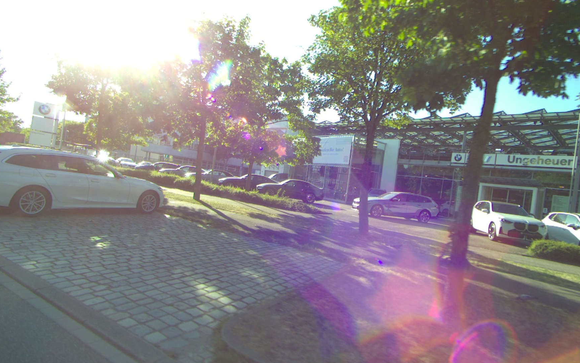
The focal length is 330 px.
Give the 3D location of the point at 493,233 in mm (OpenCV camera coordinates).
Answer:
(8711, 2129, 13998)

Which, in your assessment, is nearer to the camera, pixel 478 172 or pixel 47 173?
pixel 478 172

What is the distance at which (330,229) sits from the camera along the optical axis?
11215 mm

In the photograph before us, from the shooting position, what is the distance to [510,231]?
1323 cm

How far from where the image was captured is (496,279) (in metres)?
6.87

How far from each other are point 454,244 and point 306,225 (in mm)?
7303

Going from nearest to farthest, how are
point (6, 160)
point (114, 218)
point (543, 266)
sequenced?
point (6, 160), point (114, 218), point (543, 266)

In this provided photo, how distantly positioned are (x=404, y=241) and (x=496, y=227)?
5.86 m

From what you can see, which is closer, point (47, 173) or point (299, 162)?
point (47, 173)

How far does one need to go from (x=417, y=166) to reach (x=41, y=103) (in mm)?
38151

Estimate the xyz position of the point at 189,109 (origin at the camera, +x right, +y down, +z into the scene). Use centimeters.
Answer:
(-469, -323, 1547)

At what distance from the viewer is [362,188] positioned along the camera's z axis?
10.2m

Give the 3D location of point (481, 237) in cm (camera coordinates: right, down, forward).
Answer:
(877, 247, 1493)

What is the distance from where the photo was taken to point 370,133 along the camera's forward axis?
33.7ft

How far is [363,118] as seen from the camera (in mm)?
10535

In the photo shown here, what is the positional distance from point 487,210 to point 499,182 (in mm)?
10926

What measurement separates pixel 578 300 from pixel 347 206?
19716 millimetres

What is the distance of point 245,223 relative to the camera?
32.9ft

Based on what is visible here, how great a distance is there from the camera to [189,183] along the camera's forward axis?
19956 mm

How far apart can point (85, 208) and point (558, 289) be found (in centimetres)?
1067

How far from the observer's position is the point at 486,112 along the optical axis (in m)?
4.13

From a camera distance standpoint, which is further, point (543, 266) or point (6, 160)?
point (543, 266)

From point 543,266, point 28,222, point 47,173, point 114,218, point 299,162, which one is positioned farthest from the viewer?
point 299,162
